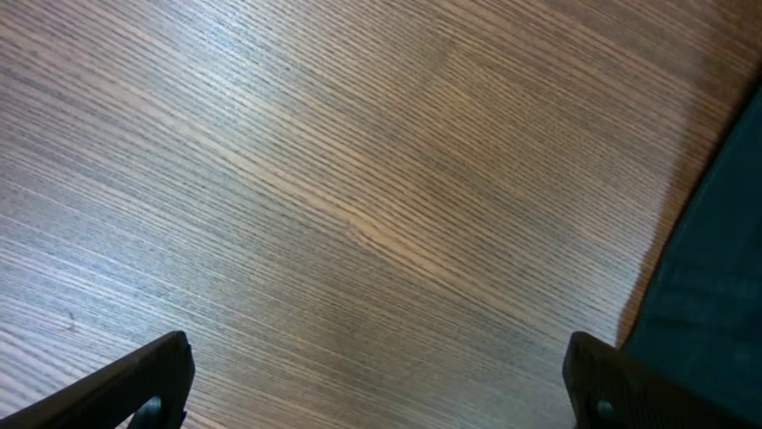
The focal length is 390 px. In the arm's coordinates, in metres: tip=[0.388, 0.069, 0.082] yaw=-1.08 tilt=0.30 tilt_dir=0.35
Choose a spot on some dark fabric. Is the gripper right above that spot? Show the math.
Dark fabric: at (697, 334)
Going straight down, the gripper lands at: (371, 254)
Offset right in the picture ≈ 0.174 m
Offset up in the picture ≈ -0.045 m
Picture right, in the arm's axes = (cos(yaw), sin(yaw)) = (cos(-1.08), sin(-1.08)) = (0.471, -0.882)
Picture up, in the arm's axes = (-sin(yaw), cos(yaw)) = (0.882, 0.471)
Move = offset right × picture right + offset up × picture up = 0.174 × (0.471, -0.882) + (-0.045) × (0.882, 0.471) = (0.042, -0.175) m
New position = tip + move = (0.388, 0.069) + (0.042, -0.175) = (0.430, -0.106) m
Distance to move = √(0.042² + (-0.175)²) = 0.180 m
Lined up (within 0.02 m)? 0.180 ≥ 0.02, so no
